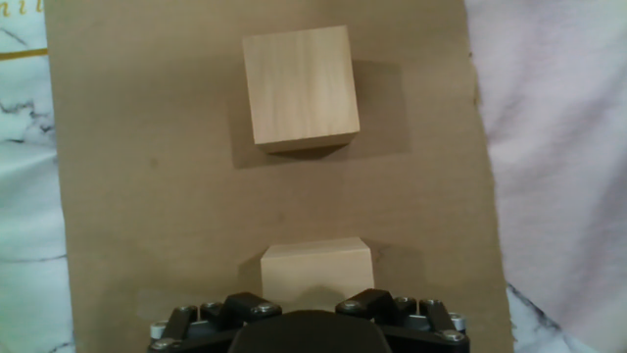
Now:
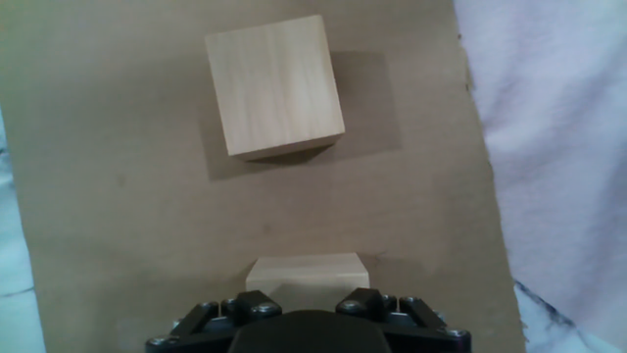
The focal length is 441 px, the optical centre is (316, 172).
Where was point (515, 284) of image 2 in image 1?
[508, 287]
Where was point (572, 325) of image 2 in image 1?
[559, 328]
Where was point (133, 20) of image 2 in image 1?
[176, 19]
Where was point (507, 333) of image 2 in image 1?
[497, 332]
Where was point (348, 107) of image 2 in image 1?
[364, 111]
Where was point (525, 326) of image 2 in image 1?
[514, 326]
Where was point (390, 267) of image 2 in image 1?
[392, 261]
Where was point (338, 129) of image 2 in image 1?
[354, 128]
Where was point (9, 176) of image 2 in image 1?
[53, 152]
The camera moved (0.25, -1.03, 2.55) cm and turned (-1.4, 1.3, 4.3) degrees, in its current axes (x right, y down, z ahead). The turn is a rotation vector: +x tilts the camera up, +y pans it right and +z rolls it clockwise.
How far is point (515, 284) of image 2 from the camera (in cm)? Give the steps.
Match in image 1: (508, 287)
Lens distortion: small
With the camera's turn undone = (508, 287) rotated by (1.4, -1.3, -4.3) degrees = (503, 260)
Disparity in y = 260 - 284 = -24 px
Pixels from centre = 260 - 172 = 88 px
Depth = (focal length * move down - pixels from centre * move ahead) / disparity = (441 * (-1.03) - 88 * 2.55) / (-24) = (-454.23 - 224.4) / (-24) = -678.63 / (-24) = 28.3 cm
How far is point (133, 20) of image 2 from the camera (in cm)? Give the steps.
Match in image 1: (176, 19)
Lens distortion: small
With the camera's turn undone = (176, 19) rotated by (1.4, -1.3, -4.3) degrees = (152, 17)
Disparity in x = 152 - 133 = 19 px
Pixels from centre = 152 - 316 = -164 px
Depth = (focal length * move right - pixels from centre * move ahead) / disparity = (441 * 0.25 - (-164) * 2.55) / 19 = (110.25 - (-418.2)) / 19 = 528.45 / 19 = 27.8 cm
